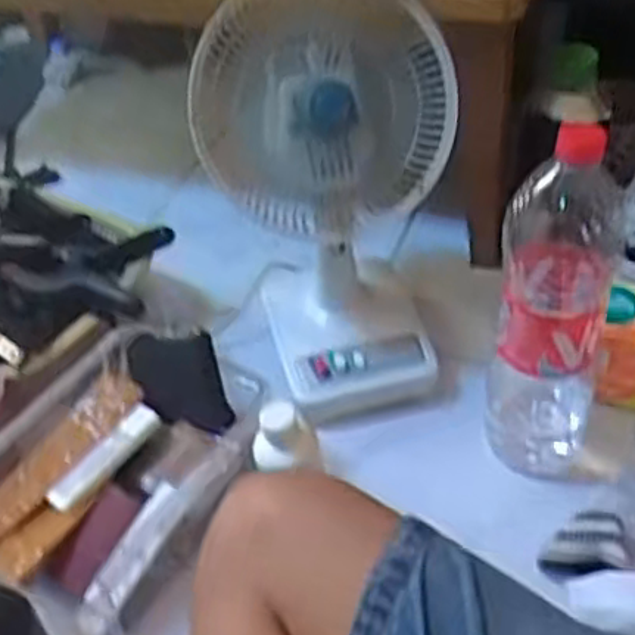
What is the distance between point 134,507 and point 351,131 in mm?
347

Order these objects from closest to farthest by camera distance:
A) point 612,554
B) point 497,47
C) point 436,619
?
point 436,619, point 612,554, point 497,47

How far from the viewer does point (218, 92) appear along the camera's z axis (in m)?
0.76

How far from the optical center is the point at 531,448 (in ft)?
2.61

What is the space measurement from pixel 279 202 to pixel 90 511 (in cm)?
28.7

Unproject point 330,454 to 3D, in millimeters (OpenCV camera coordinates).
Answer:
(12, 125, 843)

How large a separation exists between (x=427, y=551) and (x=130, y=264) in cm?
51.0

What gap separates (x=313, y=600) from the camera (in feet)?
1.76

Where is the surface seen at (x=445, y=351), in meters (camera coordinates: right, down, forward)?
(0.128, 0.034, 0.924)

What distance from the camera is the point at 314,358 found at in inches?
33.27

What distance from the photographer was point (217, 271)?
1.07m

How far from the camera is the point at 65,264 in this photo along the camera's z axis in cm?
85.6

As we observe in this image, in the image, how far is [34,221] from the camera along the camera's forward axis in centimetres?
91.6

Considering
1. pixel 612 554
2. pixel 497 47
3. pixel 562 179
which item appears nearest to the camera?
pixel 562 179

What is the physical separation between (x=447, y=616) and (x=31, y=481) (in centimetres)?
37.6

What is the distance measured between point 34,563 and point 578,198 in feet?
1.57

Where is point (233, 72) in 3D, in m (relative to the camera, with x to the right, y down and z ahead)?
(-0.068, -0.198, 0.748)

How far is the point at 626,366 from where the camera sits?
2.615 feet

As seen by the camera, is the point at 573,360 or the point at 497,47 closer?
the point at 573,360

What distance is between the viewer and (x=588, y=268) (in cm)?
70.4

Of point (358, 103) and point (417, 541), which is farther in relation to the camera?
point (358, 103)

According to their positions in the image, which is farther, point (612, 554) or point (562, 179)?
point (612, 554)

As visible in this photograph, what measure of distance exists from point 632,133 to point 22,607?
821 mm
